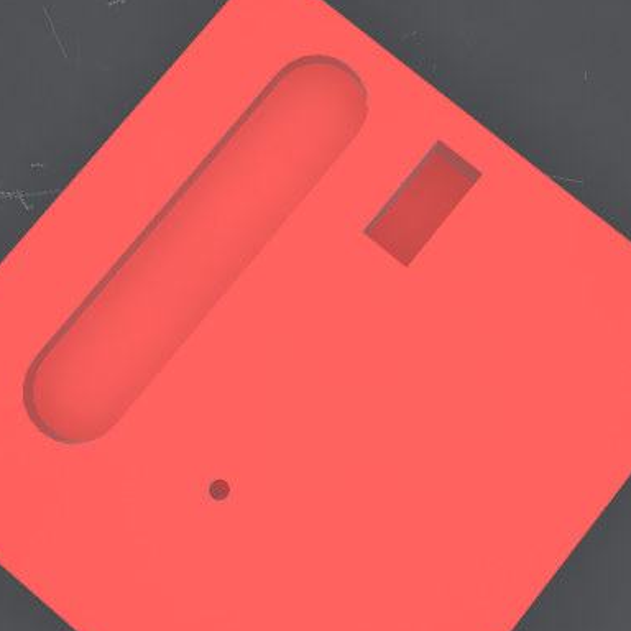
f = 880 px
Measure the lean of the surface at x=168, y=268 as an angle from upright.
90 degrees
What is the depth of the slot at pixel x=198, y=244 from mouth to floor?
0.01 m
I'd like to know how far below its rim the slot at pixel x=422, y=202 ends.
0.02 m
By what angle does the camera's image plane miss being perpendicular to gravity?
5 degrees
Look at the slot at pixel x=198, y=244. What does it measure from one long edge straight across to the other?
0.04 m
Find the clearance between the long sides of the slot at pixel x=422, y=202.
0.02 m
